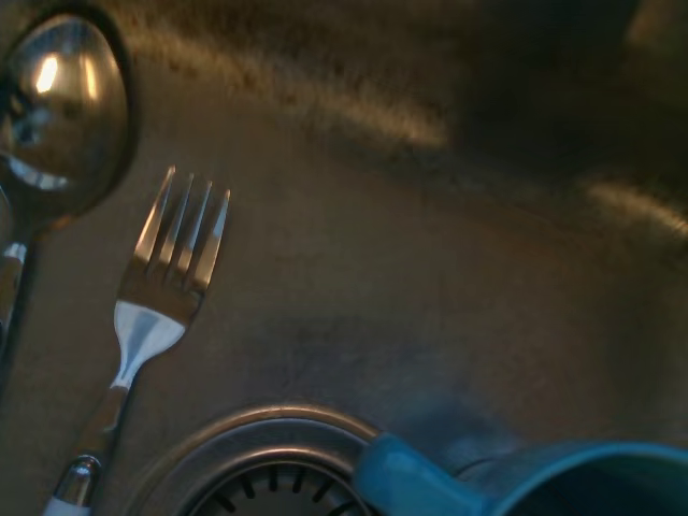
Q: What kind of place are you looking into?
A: I'm looking into a metal sink basin.
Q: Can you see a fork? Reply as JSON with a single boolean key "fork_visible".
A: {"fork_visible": true}
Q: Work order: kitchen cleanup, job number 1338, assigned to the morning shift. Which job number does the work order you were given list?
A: The work order lists job number 1338.
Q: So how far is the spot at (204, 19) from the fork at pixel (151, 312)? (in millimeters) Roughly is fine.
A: 109 mm.
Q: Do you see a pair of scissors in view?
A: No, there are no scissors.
